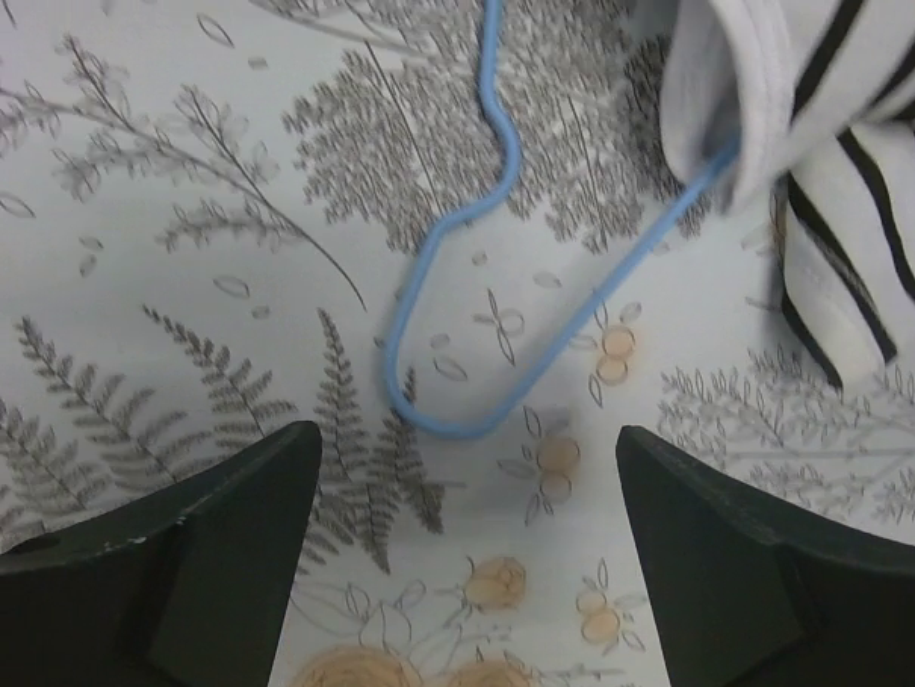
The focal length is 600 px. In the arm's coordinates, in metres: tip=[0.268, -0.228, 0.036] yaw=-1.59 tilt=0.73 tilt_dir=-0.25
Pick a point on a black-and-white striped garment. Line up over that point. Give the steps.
Black-and-white striped garment: pixel (844, 91)
Spot straight below the gripper: (455, 423)
Error right in the picture ≈ 0.077 m
Error up in the picture ≈ 0.081 m
Picture right, in the arm's axes = (cos(yaw), sin(yaw)) = (cos(-1.59), sin(-1.59)) = (-0.019, -1.000)
Picture up, in the arm's axes = (-sin(yaw), cos(yaw)) = (1.000, -0.019)
Move = error right · picture right + error up · picture up = 0.077 · (-0.019, -1.000) + 0.081 · (1.000, -0.019) = (0.080, -0.079) m
New position = tip + move = (0.268, -0.228) + (0.080, -0.079) = (0.348, -0.307) m
Length of the move = √(0.080² + (-0.079)²) = 0.112 m
Lined up already (within 0.02 m)? 0.112 ≥ 0.02, so no
